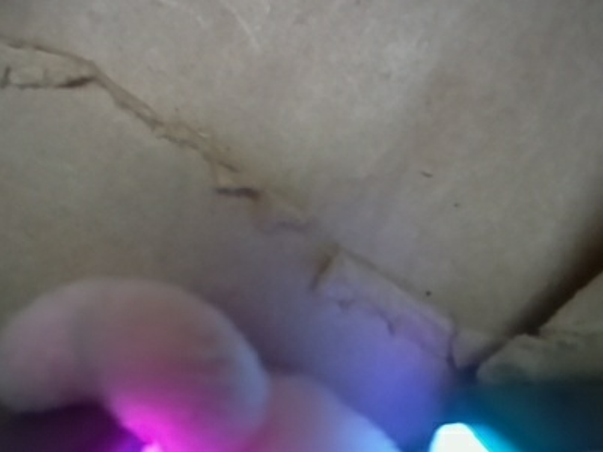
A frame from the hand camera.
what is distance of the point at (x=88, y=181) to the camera Depth: 7.0 centimeters.
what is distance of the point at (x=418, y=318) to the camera Depth: 7.4 centimeters.
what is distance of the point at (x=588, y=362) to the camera Depth: 7.3 centimeters.
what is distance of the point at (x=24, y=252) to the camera Depth: 7.0 centimeters.
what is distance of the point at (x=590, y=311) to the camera Depth: 7.2 centimeters.
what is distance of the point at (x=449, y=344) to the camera Depth: 7.4 centimeters.
